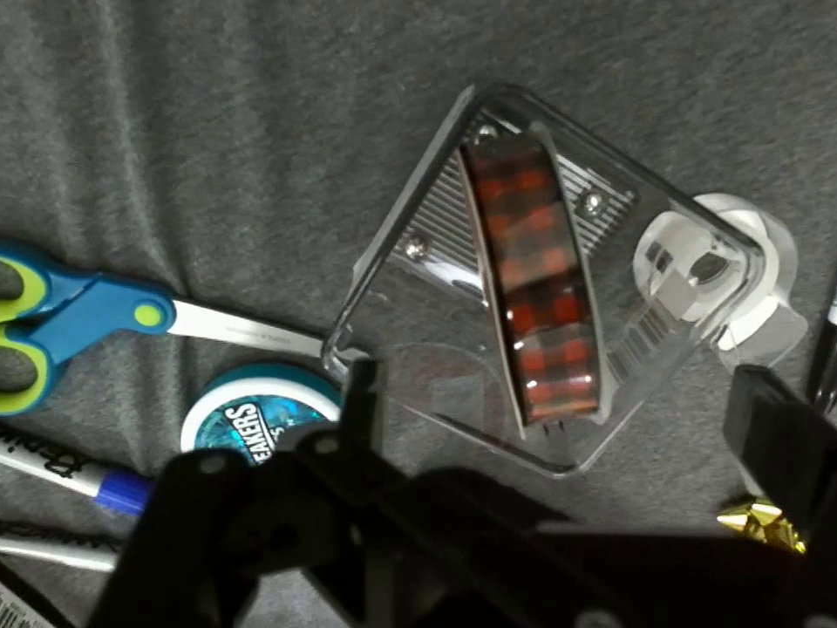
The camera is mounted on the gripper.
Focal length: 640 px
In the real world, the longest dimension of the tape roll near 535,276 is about 8.0 centimeters.
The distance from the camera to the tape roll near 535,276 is 16.4 centimeters.
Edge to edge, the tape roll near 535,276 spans 2.6 centimeters.
